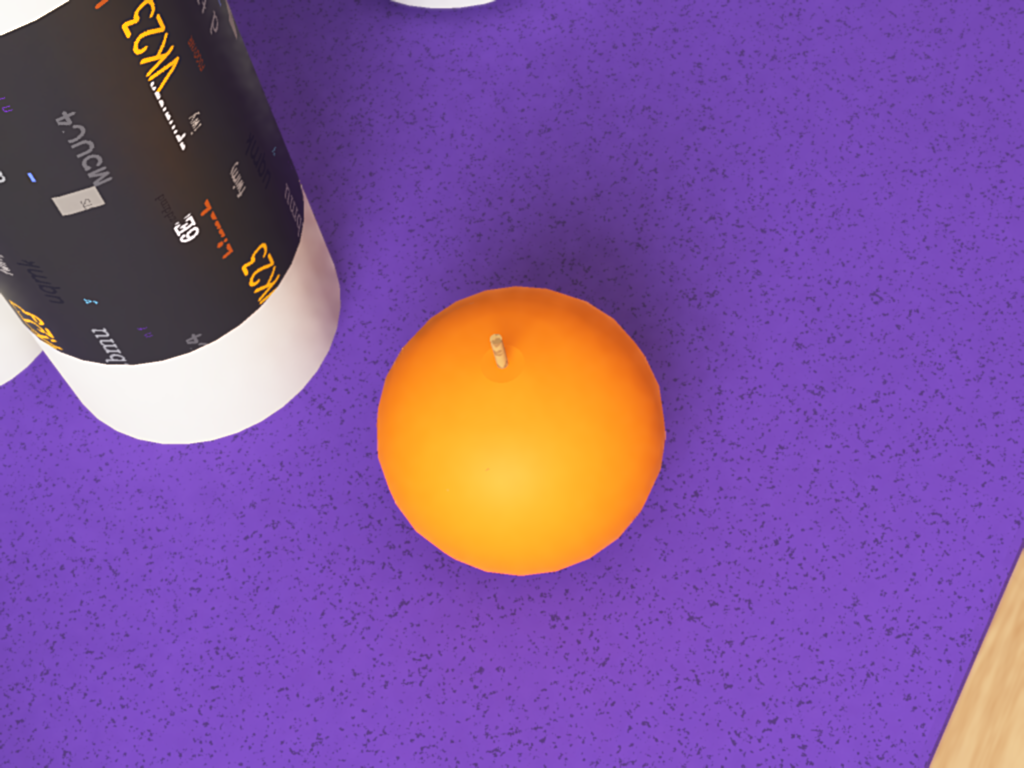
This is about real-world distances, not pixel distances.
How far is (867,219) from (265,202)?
157 mm

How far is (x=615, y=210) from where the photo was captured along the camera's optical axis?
1.431 feet

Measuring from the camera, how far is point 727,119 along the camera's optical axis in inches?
17.56

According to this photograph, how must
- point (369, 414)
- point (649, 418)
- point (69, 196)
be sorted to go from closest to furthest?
point (69, 196)
point (649, 418)
point (369, 414)

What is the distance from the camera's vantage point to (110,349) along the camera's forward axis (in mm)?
378

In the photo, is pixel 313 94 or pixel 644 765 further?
pixel 313 94

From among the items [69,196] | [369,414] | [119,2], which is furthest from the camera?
[369,414]

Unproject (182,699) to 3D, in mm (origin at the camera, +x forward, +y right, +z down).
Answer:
(384, -77, 74)

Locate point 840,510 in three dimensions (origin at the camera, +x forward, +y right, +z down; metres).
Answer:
(0.385, 0.077, 0.030)

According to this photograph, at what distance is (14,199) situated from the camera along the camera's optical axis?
32.7 centimetres

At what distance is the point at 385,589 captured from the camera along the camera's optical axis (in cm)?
39.1

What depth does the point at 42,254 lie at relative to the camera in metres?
0.344

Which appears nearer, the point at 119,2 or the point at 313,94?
the point at 119,2

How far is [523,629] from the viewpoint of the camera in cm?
38.1

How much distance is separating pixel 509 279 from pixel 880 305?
0.095m

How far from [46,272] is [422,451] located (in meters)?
0.089

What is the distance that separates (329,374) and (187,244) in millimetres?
77

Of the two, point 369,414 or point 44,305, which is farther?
point 369,414

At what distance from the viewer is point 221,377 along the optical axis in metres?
0.396

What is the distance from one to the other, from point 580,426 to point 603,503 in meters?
0.019

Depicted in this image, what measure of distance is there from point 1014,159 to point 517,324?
15.6 centimetres

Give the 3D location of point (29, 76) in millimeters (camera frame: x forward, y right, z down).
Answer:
(298, -88, -56)

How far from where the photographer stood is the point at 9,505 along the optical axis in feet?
1.365
